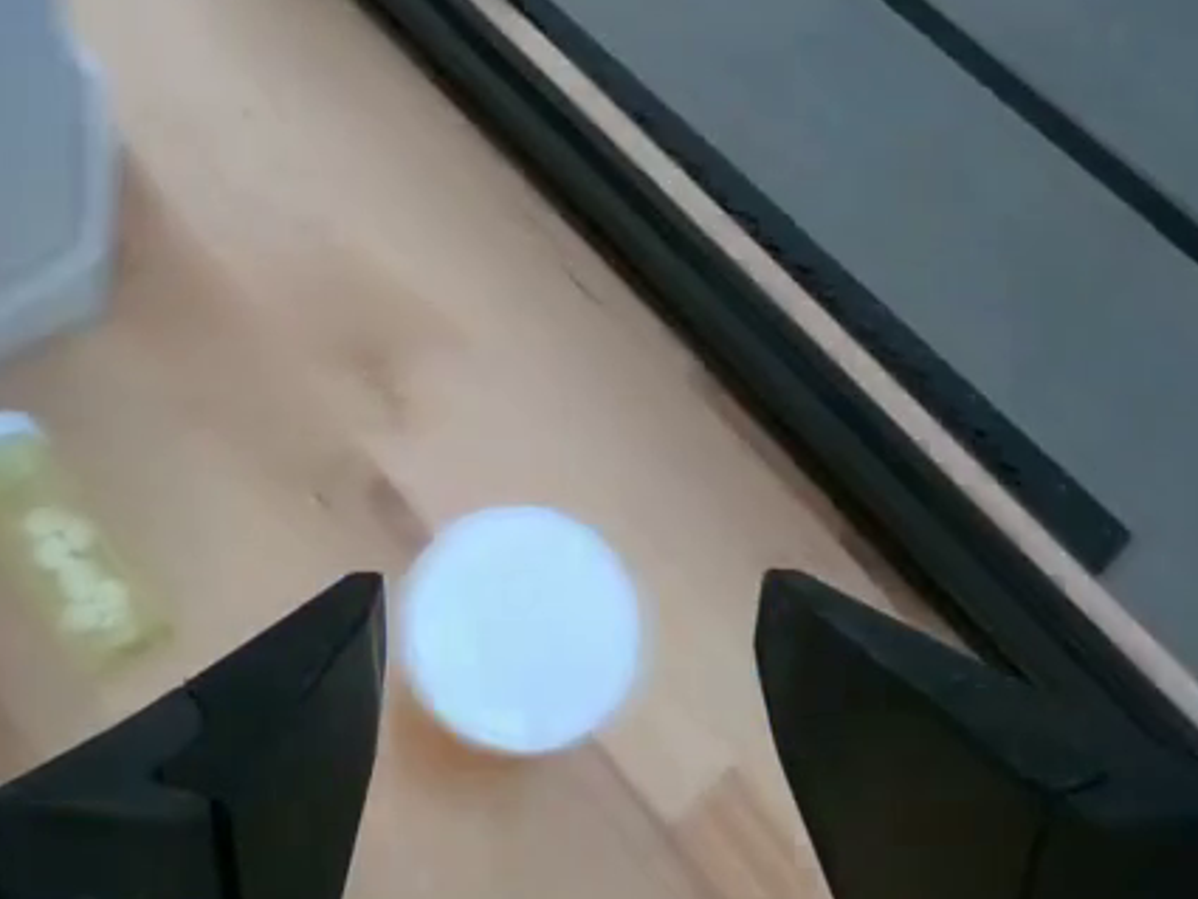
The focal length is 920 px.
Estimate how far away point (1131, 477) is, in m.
1.099
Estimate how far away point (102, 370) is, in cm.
24.7
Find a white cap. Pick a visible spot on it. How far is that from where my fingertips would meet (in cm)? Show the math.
Where the fingertips would meet: at (583, 612), depth ≈ 10.9 cm
White cap: at (520, 590), depth ≈ 16.6 cm
Ahead = object depth − fingertip depth = 16.6 − 10.9 = 5.7 cm
Right of the fingertips ≈ -0.6 cm
Down from the fingertips ≈ 0.6 cm
Total distance = √(ahead² + right² + down²) = √(5.7² + (-0.6)² + 0.6²) = 5.8 cm
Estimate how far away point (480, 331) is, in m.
0.264
